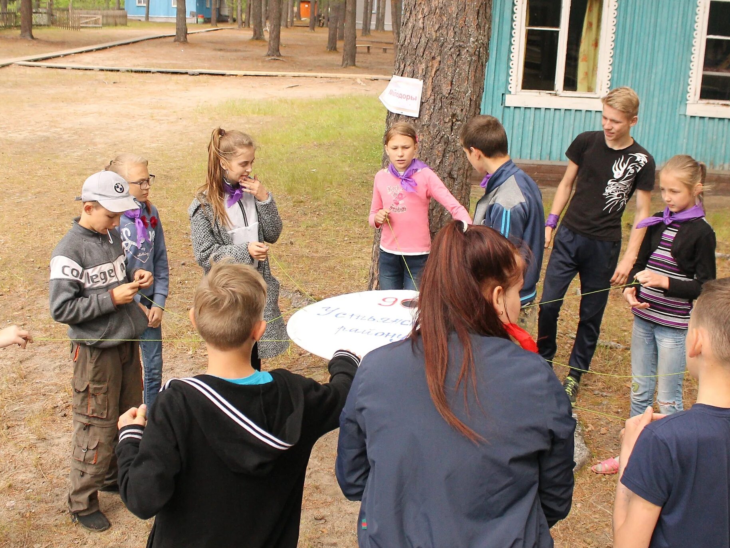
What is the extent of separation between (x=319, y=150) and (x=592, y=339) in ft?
28.1

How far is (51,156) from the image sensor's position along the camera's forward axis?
37.7 ft

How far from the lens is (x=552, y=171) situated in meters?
10.2

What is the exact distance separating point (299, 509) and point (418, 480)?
0.68 meters

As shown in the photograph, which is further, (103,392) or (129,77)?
(129,77)

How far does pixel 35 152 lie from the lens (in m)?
11.8

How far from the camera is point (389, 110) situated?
16.6 feet

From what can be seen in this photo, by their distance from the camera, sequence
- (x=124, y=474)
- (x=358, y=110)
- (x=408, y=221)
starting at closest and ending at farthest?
(x=124, y=474) < (x=408, y=221) < (x=358, y=110)

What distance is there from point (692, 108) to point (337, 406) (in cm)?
941

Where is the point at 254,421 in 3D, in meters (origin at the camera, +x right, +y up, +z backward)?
(-0.29, -0.38, -2.04)

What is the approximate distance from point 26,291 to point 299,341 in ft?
13.9

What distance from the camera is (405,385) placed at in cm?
176

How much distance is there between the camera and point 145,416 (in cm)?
220

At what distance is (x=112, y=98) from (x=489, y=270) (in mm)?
18154

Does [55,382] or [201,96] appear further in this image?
[201,96]

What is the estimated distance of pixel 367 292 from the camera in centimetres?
345

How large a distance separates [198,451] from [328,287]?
4.54 m

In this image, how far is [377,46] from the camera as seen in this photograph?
137 ft

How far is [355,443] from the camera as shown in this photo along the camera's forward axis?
76.4 inches

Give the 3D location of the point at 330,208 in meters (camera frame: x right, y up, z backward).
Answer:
(-0.41, 0.78, -9.26)

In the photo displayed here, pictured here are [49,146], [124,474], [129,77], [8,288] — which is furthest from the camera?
[129,77]

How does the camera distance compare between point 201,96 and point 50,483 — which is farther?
point 201,96

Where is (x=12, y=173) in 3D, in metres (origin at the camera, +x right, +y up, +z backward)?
(-4.74, 1.35, -10.34)
